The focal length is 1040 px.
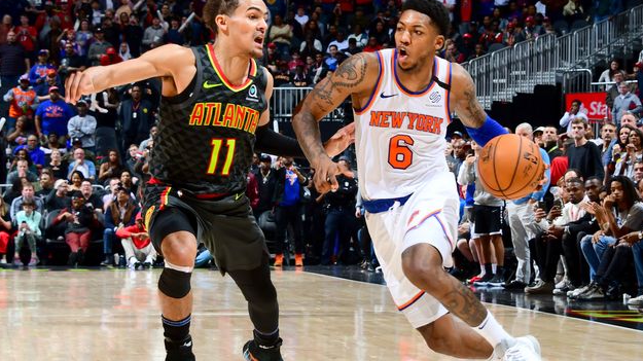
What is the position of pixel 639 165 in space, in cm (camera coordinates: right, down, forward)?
(334, -16, 1093)

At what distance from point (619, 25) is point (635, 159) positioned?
31.3ft

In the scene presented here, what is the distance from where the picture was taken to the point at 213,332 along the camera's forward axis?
7.91m

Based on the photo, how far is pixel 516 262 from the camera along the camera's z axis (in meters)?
12.8

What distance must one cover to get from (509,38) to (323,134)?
4.24 meters

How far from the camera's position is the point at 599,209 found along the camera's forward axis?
10.6 metres

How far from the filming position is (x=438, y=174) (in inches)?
207

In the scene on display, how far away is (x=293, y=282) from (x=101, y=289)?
2507mm

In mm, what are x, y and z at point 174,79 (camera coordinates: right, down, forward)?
(-720, -494, 5122)

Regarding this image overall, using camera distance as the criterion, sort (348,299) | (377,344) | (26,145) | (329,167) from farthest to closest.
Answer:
1. (26,145)
2. (348,299)
3. (377,344)
4. (329,167)

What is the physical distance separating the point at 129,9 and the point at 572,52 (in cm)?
900

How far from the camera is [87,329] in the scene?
8.15 meters

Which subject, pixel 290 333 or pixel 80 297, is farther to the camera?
pixel 80 297

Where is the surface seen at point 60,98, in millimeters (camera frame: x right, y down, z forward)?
(-4630, -1458, 18543)

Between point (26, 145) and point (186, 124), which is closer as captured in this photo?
point (186, 124)

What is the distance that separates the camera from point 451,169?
13.8 metres

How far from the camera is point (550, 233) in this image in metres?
11.5

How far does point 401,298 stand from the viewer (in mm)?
5106

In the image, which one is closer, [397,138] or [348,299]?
[397,138]

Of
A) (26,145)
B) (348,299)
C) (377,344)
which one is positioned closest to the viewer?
(377,344)

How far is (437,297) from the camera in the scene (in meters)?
4.82

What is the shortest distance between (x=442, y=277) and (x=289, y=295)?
6635mm

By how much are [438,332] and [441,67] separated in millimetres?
1361
